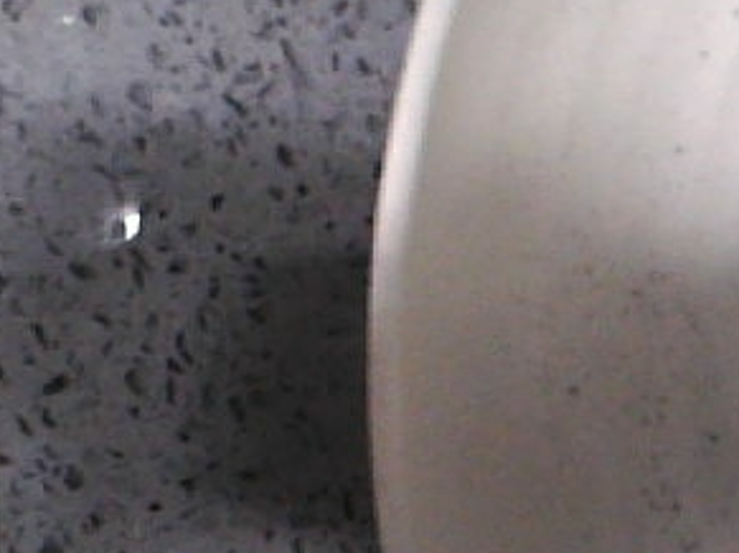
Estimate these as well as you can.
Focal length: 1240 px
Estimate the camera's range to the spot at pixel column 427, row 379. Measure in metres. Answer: 0.123
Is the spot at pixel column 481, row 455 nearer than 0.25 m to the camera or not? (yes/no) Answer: yes
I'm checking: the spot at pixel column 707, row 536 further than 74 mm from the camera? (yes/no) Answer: yes
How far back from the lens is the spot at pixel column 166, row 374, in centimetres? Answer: 14.5
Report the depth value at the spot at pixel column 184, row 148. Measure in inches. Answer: 5.5
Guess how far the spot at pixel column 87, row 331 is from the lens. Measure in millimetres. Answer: 145
